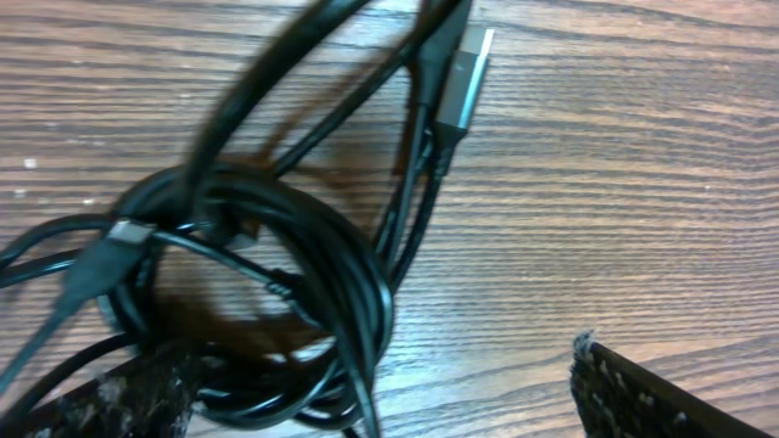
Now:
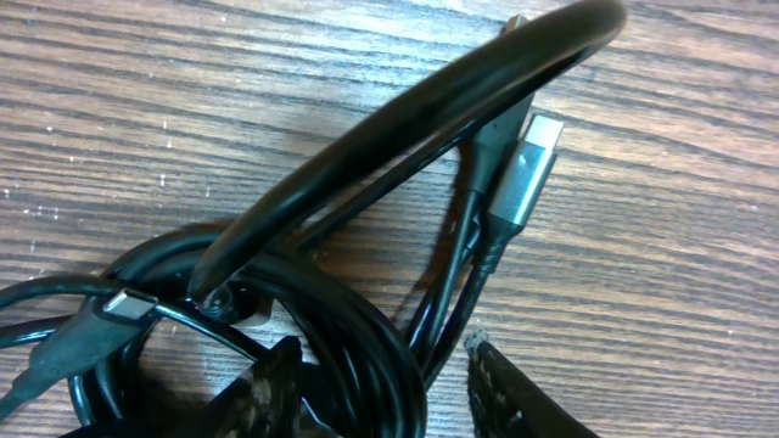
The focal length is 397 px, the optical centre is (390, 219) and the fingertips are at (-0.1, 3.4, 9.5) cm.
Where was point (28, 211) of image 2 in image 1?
[73, 140]
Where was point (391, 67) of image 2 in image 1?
out of view
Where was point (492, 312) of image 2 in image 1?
[492, 189]
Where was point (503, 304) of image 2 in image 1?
[501, 181]
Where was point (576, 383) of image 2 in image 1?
[571, 247]
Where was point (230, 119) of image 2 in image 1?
[237, 35]
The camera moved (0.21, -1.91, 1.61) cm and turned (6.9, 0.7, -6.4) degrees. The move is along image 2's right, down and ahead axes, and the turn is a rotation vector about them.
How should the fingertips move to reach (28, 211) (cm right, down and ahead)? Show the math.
Same point in image 1: (73, 140)
Lens distortion: small
Corrected for the turn = (73, 140) rotated by (-6.9, -0.7, 6.4) degrees = (80, 154)
Parallax in y = 154 - 211 = -57 px
Pixels from centre = 154 - 219 = -65 px
Depth = (focal length · move down - pixels from centre · move ahead) / parallax = (397 · (-1.91) - (-65) · 1.61) / (-57) = (-758.27 - (-104.65)) / (-57) = -653.62 / (-57) = 11.5 cm
Right of the camera = (x - centre x) · depth / focal length = (28 - 390) · 11.5 / 397 = -10.5 cm
Down from the camera = (y - centre y) · depth / focal length = (211 - 219) · 11.5 / 397 = -0.2 cm
From the fingertips = (right, down, depth) - fingertips = (-10.5, -0.2, 11.5) - (-0.1, 3.4, 9.5) = (-10.4, -3.6, 2.0) cm
Between the fingers? no
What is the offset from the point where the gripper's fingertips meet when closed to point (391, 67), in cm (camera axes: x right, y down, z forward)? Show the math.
Same point in image 1: out of view, so can't triangulate
Depth ≈ 11.3 cm
Right of the camera = (x - centre x) · depth / focal length = (391 - 390) · 11.3 / 397 = 0.0 cm
Down from the camera = (y - centre y) · depth / focal length = (67 - 219) · 11.3 / 397 = -4.3 cm
From the fingertips = (right, down, depth) - fingertips = (0.0, -4.3, 11.3) - (-0.1, 3.4, 9.5) = (0.1, -7.7, 1.8) cm
Between the fingers? no
